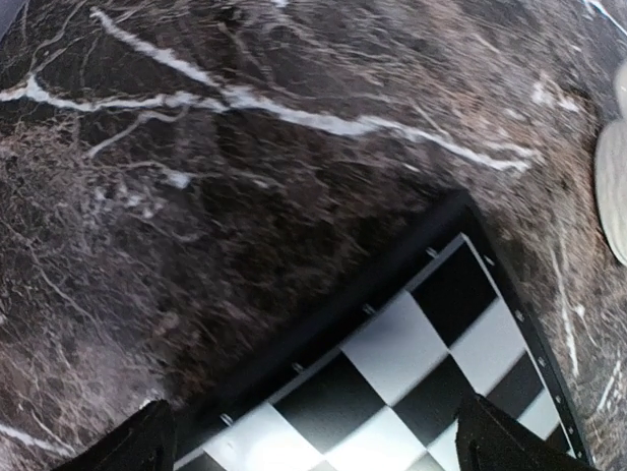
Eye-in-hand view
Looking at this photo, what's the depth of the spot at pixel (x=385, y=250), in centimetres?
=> 14
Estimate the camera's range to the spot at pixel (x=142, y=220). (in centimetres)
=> 12
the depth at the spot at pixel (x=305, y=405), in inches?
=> 4
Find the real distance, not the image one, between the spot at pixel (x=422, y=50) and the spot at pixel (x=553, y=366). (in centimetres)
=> 17
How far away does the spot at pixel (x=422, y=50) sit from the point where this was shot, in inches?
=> 6
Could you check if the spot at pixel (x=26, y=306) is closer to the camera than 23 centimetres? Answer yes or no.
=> Yes
